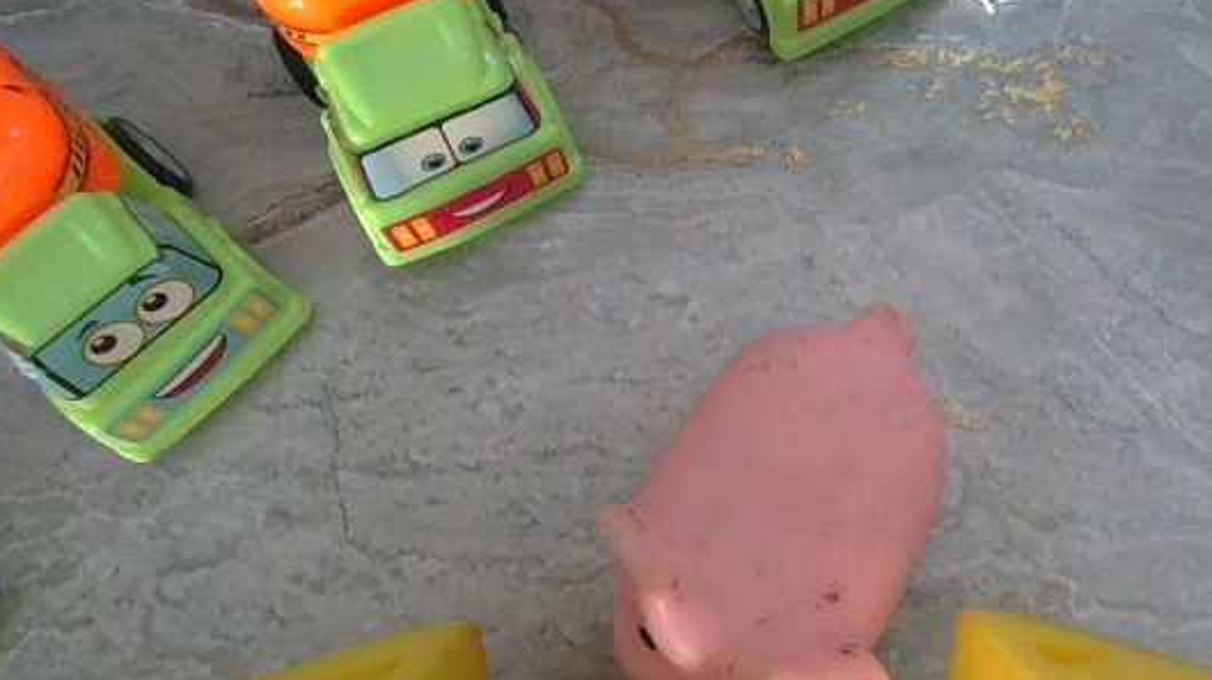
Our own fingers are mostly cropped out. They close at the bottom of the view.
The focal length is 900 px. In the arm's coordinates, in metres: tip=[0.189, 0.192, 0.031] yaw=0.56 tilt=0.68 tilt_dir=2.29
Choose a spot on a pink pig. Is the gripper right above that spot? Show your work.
Pink pig: at (768, 539)
Spot straight below the gripper: (718, 660)
Offset right in the image ≈ 0.006 m
Offset up in the image ≈ 0.013 m
Image right, in the arm's axes = (cos(yaw), sin(yaw)) = (cos(0.56), sin(0.56)) = (0.847, 0.531)
Image up, in the arm's axes = (-sin(yaw), cos(yaw)) = (-0.531, 0.847)
Move = offset right × image right + offset up × image up = 0.006 × (0.847, 0.531) + 0.013 × (-0.531, 0.847) = (-0.002, 0.014) m
Target = tip + move = (0.189, 0.192) + (-0.002, 0.014) = (0.187, 0.206) m
Length of the move = √((-0.002)² + 0.014²) = 0.014 m
Lined up (within 0.02 m)? 0.014 < 0.02, so yes
